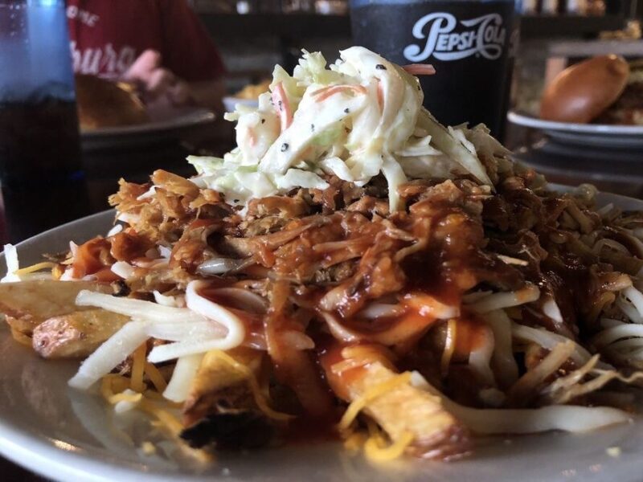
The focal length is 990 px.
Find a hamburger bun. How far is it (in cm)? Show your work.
Position in the image: (584, 90)
Edges: (540, 116), (628, 65)
Apparent span = √((628 − 540)² + (116 − 65)²) = 102 px
Actual span ≈ 9.5 cm
Distance from the camera = focal length × actual span ÷ apparent span = 990 × 9.5 ÷ 102 = 92.2 cm
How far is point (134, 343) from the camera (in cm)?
44.5
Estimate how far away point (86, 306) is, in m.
0.459
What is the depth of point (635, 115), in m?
0.931
